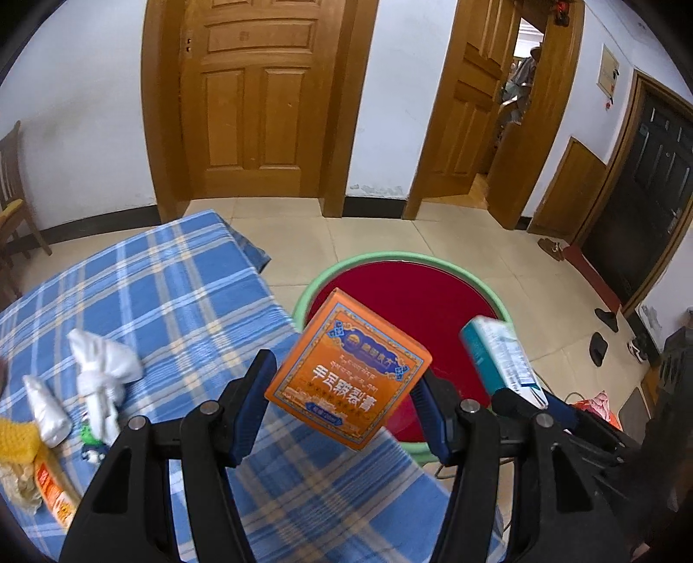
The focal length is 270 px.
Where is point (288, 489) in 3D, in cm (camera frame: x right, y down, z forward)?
(-3.6, 13.2, 13.3)

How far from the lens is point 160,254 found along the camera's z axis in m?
0.264

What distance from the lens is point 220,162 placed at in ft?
4.060

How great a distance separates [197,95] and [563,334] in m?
2.247

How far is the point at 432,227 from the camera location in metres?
1.476

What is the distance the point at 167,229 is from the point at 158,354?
197mm

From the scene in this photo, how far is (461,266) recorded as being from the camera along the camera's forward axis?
49.64 inches

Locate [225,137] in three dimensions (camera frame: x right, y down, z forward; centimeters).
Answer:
(-61.9, -78.4, 114.6)

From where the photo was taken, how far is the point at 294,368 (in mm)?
93

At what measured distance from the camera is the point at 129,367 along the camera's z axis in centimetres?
14.8

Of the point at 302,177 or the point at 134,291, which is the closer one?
the point at 134,291

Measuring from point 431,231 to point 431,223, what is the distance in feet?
0.320

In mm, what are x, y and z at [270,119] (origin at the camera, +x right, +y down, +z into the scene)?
(-370, -849, 1127)

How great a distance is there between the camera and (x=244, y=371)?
189 millimetres

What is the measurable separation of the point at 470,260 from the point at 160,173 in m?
1.641

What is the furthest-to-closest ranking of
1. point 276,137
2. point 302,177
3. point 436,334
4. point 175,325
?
1. point 302,177
2. point 276,137
3. point 436,334
4. point 175,325

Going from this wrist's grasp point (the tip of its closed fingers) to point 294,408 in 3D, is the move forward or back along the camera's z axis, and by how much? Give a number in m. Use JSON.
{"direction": "back", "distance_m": 0.038}

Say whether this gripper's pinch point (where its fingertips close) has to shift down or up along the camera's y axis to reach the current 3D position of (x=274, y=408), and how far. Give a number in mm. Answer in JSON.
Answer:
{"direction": "down", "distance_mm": 53}

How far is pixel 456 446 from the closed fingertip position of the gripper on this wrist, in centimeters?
7.6

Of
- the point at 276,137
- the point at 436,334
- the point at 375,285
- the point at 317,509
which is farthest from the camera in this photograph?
the point at 276,137

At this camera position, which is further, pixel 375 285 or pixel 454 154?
pixel 454 154

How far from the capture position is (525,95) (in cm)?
181.1

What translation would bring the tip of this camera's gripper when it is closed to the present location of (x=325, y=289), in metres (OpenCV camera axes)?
(-0.020, -0.032, 0.170)

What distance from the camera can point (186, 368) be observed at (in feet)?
0.588

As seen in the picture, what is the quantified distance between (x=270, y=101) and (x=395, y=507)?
146.8cm

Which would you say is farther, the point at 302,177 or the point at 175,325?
the point at 302,177

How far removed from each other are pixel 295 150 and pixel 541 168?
1621mm
